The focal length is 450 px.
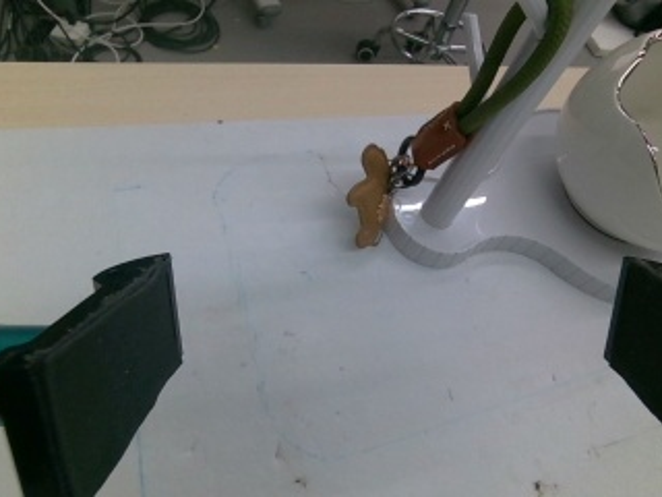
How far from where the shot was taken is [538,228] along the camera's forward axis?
11.04 inches

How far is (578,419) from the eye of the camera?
233 mm

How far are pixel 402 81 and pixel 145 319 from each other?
353mm

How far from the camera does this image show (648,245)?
0.262 m

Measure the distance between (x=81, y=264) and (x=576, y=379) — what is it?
268mm

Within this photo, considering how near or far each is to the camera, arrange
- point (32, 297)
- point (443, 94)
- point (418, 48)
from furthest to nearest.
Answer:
1. point (418, 48)
2. point (443, 94)
3. point (32, 297)

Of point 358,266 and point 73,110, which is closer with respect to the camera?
point 358,266

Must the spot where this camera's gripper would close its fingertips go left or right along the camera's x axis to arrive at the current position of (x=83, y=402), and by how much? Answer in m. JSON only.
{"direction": "left", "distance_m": 0.048}

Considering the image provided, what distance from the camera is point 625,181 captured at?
0.786 feet

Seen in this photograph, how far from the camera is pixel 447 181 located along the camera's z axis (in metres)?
0.239

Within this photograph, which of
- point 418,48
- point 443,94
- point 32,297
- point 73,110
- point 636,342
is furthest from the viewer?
point 418,48

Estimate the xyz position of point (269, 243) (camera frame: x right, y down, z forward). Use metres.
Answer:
(-0.034, -0.003, 0.250)

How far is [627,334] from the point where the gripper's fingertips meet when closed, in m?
0.054

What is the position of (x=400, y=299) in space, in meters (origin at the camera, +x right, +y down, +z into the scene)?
(0.039, 0.028, 0.249)

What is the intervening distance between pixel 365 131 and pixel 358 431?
0.198 meters

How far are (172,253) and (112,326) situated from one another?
17.1 centimetres

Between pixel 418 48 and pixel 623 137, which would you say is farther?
pixel 418 48

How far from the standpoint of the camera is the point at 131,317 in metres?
0.075

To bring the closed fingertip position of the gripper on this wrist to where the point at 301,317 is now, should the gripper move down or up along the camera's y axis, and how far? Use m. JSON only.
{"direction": "down", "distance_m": 0.028}

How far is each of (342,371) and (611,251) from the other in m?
0.198

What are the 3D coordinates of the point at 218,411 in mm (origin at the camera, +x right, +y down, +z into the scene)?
(-50, 72, 200)

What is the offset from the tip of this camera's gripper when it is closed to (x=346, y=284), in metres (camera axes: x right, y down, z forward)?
(-0.005, 0.012, 0.134)

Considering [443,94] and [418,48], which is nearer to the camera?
[443,94]

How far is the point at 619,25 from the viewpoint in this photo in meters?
1.780

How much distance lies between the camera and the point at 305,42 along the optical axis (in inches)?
56.44

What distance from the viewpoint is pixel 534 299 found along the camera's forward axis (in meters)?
0.268

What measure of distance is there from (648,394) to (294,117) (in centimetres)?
29.7
